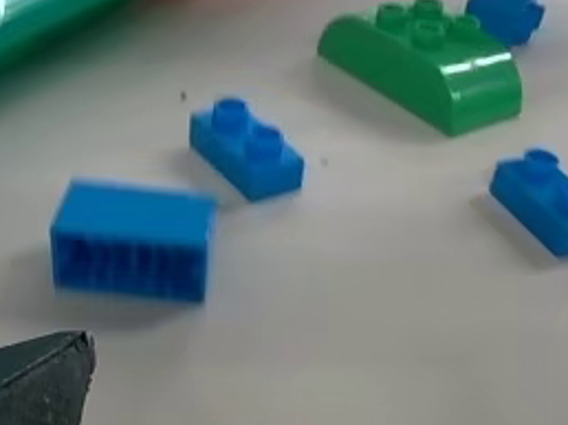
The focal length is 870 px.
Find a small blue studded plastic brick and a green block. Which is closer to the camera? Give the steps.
Small blue studded plastic brick: at (119, 238), depth ≈ 17.5 cm
Green block: at (428, 58), depth ≈ 26.3 cm
Compare the depths: 17.5 < 26.3
Closer to the camera: small blue studded plastic brick
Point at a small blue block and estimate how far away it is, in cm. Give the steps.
Pixel: (243, 146)
Opposite edges: (207, 112), (290, 191)
Size in the image = √((290 - 207)² + (191 - 112)²) = 115 px
Actual size ≈ 3.1 cm
Depth = focal length × actual size / size in the image = 870 × 3.1 / 115 = 23.5 cm
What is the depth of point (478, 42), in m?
0.28
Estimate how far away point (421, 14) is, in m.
0.28
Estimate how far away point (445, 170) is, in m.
0.25
